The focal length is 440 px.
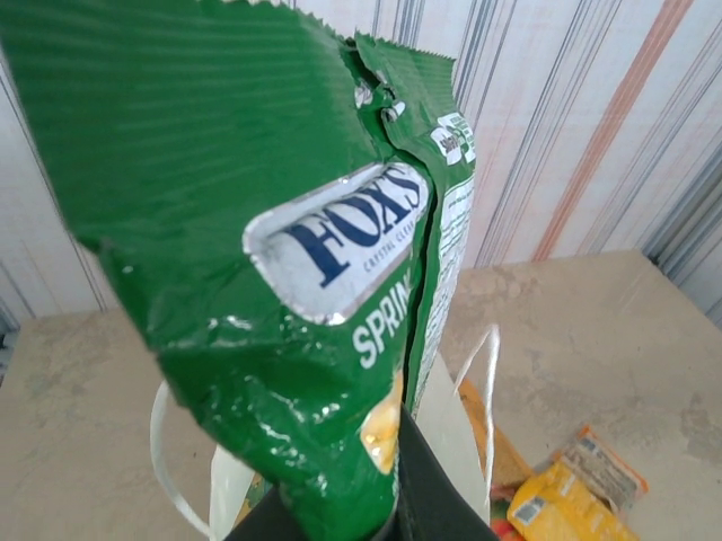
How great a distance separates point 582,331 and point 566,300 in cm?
7.1

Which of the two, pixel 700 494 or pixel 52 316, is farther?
pixel 52 316

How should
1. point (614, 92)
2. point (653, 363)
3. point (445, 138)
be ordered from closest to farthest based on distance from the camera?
1. point (445, 138)
2. point (614, 92)
3. point (653, 363)

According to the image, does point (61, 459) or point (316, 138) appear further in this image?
point (61, 459)

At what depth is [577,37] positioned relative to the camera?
542 millimetres

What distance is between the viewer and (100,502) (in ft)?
1.54

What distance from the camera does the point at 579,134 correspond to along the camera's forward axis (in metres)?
0.65

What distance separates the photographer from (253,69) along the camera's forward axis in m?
0.06

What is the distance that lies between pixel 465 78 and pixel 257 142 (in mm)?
548

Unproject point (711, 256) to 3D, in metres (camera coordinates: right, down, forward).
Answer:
(0.675, -0.021, 0.828)

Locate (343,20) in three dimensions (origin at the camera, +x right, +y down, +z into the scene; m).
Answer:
(-0.014, -0.262, 0.463)

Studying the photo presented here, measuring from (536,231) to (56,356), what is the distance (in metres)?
0.77

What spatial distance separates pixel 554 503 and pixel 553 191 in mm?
468

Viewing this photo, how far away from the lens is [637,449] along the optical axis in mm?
583

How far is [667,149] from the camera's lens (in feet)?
2.37

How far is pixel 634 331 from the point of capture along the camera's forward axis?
0.74 m

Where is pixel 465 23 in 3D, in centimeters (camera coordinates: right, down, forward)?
(12.4, -27.8, 49.6)

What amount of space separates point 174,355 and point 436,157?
6.9 cm

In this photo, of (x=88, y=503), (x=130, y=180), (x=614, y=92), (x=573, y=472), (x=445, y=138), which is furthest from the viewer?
(x=614, y=92)

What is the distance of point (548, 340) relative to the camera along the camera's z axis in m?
0.70

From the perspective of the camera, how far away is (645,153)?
71.7 cm

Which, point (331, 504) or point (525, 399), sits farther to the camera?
point (525, 399)

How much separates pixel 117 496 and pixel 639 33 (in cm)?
83.7
